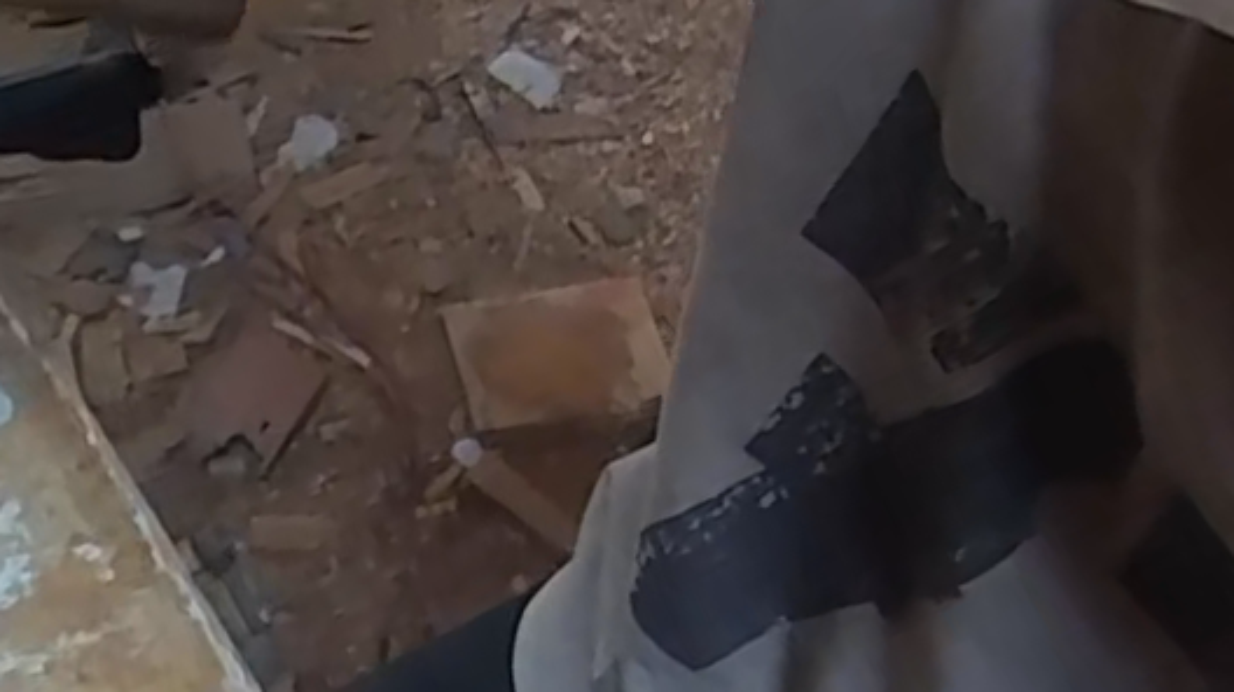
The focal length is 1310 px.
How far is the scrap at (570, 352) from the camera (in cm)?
136.8
